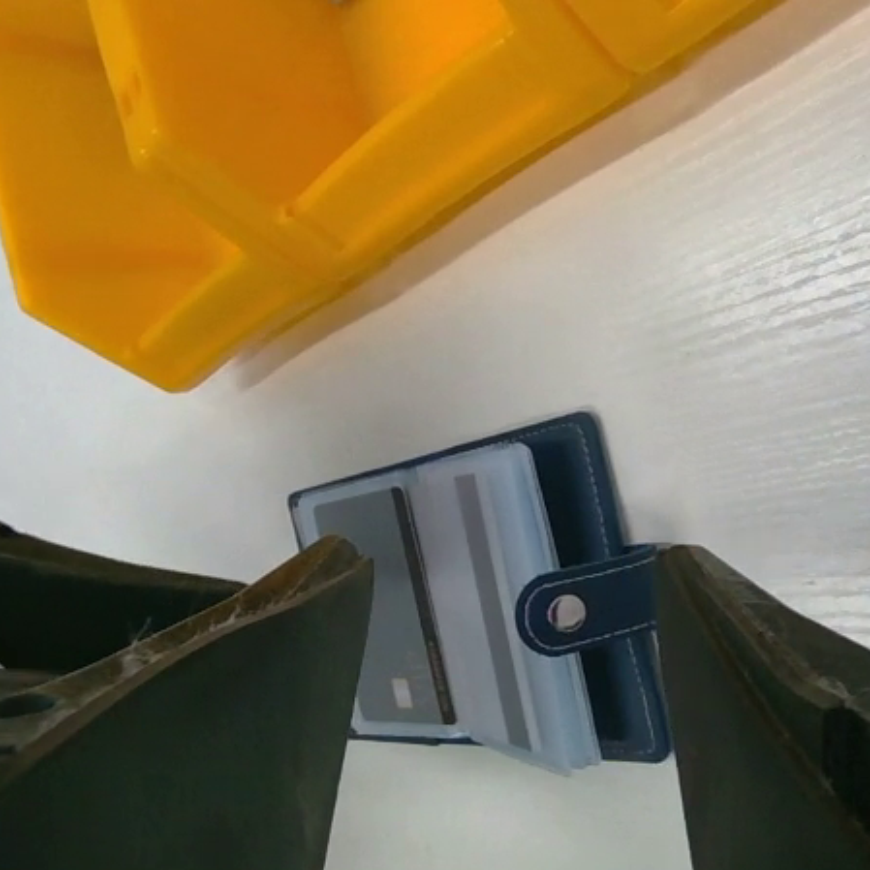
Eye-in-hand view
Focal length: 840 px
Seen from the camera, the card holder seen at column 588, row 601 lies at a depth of 8.5 inches.
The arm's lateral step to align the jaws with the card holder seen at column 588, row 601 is 0.8 inches to the right.
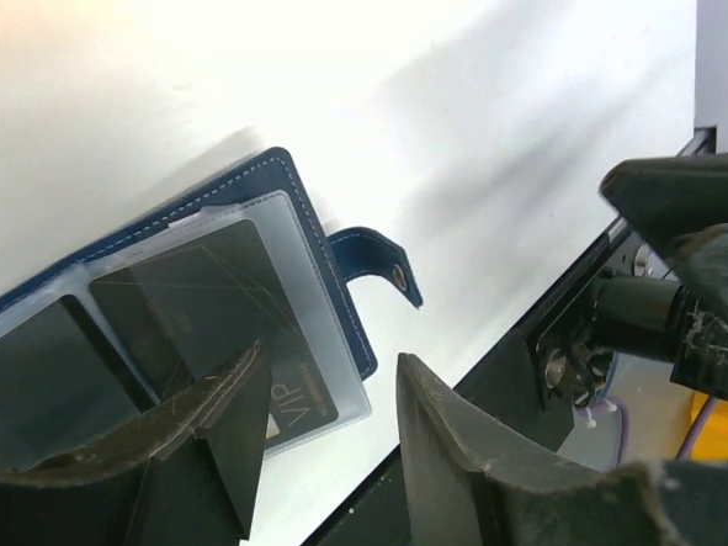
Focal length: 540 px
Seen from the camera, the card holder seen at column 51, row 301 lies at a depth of 5.9 inches.
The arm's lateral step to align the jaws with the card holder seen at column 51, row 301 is 3.1 inches to the left.
